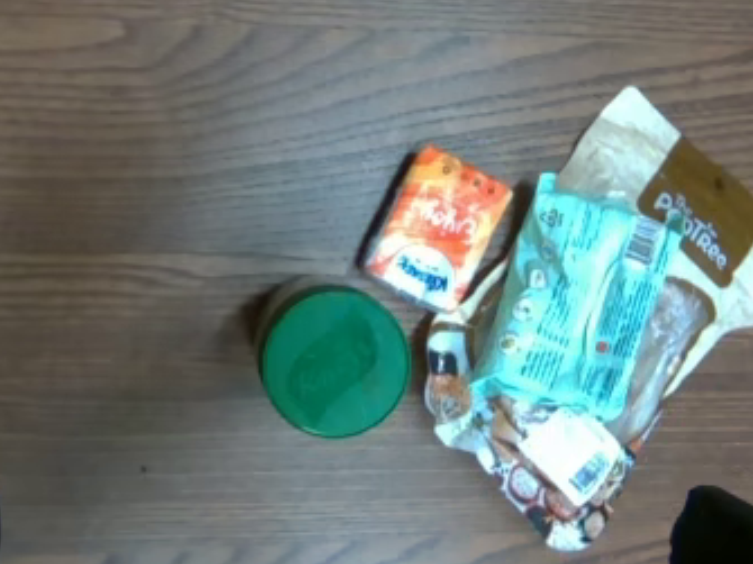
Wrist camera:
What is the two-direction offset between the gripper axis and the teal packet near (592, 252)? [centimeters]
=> right: 13.5 cm / down: 8.9 cm
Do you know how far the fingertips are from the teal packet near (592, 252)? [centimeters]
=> 31.1 cm
